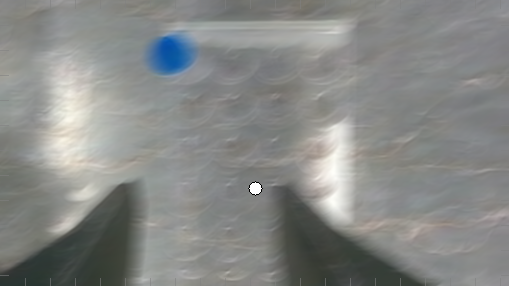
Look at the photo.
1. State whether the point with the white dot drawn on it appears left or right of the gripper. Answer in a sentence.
With the gripper as reference, the point with the white dot drawn on it sits to the right.
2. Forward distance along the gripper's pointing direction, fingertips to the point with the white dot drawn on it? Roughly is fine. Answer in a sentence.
Looking down the gripper's axis, the fingertips are behind the point with the white dot drawn on it by 7cm.
